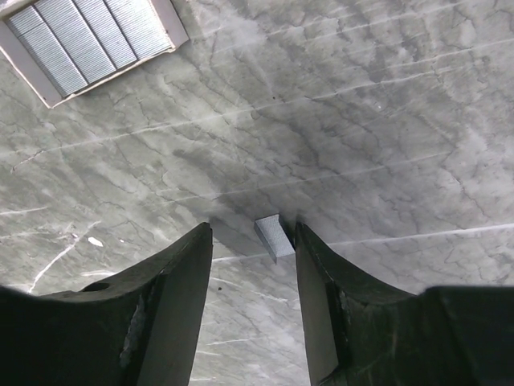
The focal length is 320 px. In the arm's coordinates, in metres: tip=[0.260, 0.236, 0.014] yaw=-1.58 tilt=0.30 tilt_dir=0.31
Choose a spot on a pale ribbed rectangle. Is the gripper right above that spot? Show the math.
Pale ribbed rectangle: at (87, 35)
Where the gripper would land: (252, 226)
Gap right in the image: about -0.049 m
Gap up in the image: about 0.084 m
Image right, in the arm's axes = (cos(yaw), sin(yaw)) = (cos(-1.58), sin(-1.58)) = (-0.009, -1.000)
Image up, in the arm's axes = (-sin(yaw), cos(yaw)) = (1.000, -0.009)
Move = gap right * image right + gap up * image up = -0.049 * (-0.009, -1.000) + 0.084 * (1.000, -0.009) = (0.084, 0.048) m
Target = tip + move = (0.260, 0.236) + (0.084, 0.048) = (0.344, 0.284) m
Length of the move = sqrt(0.084^2 + 0.048^2) = 0.097 m
Lined up (within 0.02 m)? 0.097 >= 0.02, so no
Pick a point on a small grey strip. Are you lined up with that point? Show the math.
Small grey strip: at (275, 236)
Where the gripper would land: (252, 226)
Gap right in the image: about 0.011 m
Gap up in the image: about -0.005 m
Image right, in the arm's axes = (cos(yaw), sin(yaw)) = (cos(-1.58), sin(-1.58)) = (-0.009, -1.000)
Image up, in the arm's axes = (-sin(yaw), cos(yaw)) = (1.000, -0.009)
Move = gap right * image right + gap up * image up = 0.011 * (-0.009, -1.000) + (-0.005) * (1.000, -0.009) = (-0.005, -0.011) m
Target = tip + move = (0.260, 0.236) + (-0.005, -0.011) = (0.255, 0.225) m
Length of the move = sqrt((-0.005)^2 + (-0.011)^2) = 0.012 m
Lined up (within 0.02 m)? 0.012 < 0.02, so yes
